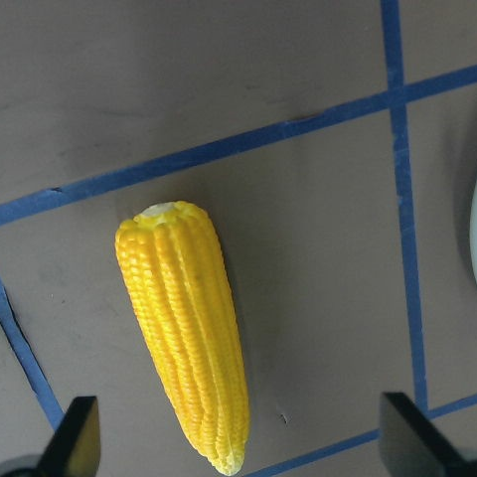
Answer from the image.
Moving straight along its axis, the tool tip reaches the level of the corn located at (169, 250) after six centimetres.
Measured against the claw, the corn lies left.
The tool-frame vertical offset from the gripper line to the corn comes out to five centimetres up.
